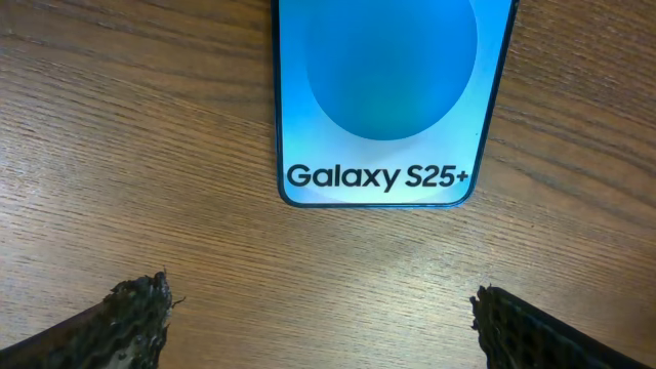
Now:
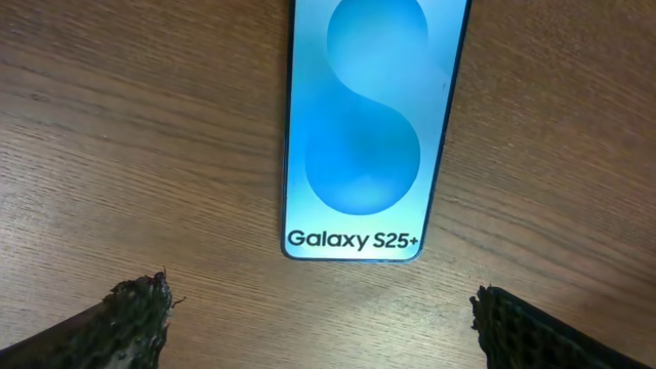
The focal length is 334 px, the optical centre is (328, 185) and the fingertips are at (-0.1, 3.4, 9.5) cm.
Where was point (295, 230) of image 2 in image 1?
[297, 164]
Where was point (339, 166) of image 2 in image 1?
[355, 67]
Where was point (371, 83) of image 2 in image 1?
out of view
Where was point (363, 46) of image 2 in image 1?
out of view
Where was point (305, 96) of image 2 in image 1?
out of view
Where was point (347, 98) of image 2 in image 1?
out of view
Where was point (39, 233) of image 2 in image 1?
out of view
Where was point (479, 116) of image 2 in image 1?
out of view
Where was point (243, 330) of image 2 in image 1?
[239, 299]
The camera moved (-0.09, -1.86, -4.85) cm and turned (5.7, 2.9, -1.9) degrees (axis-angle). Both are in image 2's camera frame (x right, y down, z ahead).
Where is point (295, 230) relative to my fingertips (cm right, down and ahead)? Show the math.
Match in image 1: (297, 164)
Lens distortion: small
With the camera's turn undone = (297, 164) rotated by (-5.7, -2.9, 1.9) degrees = (280, 196)
Disparity in y = 196 - 230 = -34 px
Pixels from centre = 196 - 185 = 11 px
Depth = (focal length * move down - pixels from centre * move ahead) / disparity = (334 * (-1.86) - 11 * (-4.85)) / (-34) = (-621.24 - (-53.35)) / (-34) = -567.89 / (-34) = 16.7 cm
Right of the camera = (x - centre x) * depth / focal length = (295 - 328) * 16.7 / 334 = -1.7 cm
Down from the camera = (y - centre y) * depth / focal length = (230 - 185) * 16.7 / 334 = 2.2 cm
From the fingertips = (right, down, depth) - fingertips = (-1.7, 2.2, 16.7) - (-0.1, 3.4, 9.5) = (-1.6, -1.2, 7.2) cm
Between the fingers? no
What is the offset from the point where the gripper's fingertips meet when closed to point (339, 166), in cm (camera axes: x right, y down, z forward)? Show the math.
Match in image 1: (355, 67)
Lens distortion: small
With the camera's turn undone = (355, 67) rotated by (-5.7, -2.9, 1.9) degrees = (341, 104)
Disparity in y = 104 - 166 = -62 px
Pixels from centre = 104 - 185 = -81 px
Depth = (focal length * move down - pixels from centre * move ahead) / disparity = (334 * (-1.86) - (-81) * (-4.85)) / (-62) = (-621.24 - 392.85) / (-62) = -1014.09 / (-62) = 16.4 cm
Right of the camera = (x - centre x) * depth / focal length = (339 - 328) * 16.4 / 334 = 0.5 cm
Down from the camera = (y - centre y) * depth / focal length = (166 - 185) * 16.4 / 334 = -0.9 cm
From the fingertips = (right, down, depth) - fingertips = (0.5, -0.9, 16.4) - (-0.1, 3.4, 9.5) = (0.6, -4.3, 6.9) cm
Between the fingers? no
